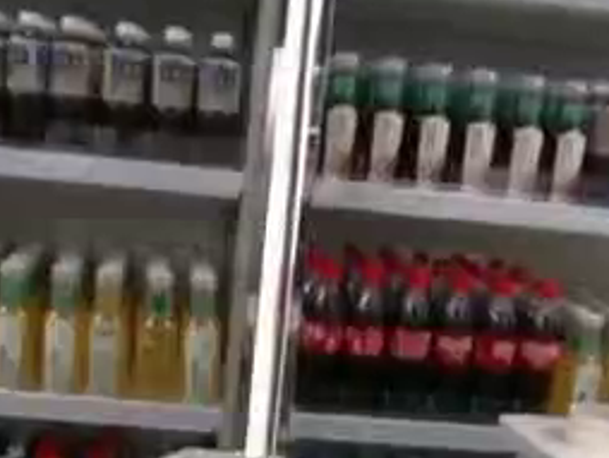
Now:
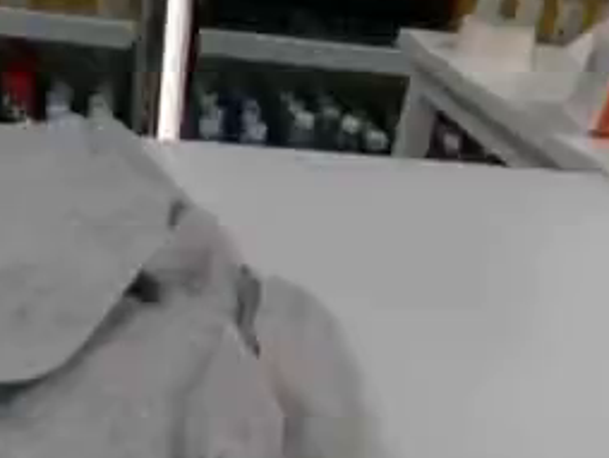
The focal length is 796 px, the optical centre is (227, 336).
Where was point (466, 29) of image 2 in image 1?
[574, 420]
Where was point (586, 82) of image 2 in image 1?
out of view
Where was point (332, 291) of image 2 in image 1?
out of view
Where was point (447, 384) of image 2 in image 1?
out of view
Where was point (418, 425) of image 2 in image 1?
out of view
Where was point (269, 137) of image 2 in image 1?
out of view
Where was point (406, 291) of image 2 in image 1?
out of view
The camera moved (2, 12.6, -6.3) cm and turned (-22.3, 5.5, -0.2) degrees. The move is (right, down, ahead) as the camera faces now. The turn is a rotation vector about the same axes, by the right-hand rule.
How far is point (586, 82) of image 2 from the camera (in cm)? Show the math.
In image 1: out of view, so can't triangulate
Depth by eye ~ 79.7 cm
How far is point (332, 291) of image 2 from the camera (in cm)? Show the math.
In image 1: out of view, so can't triangulate
Depth by eye ~ 41.3 cm
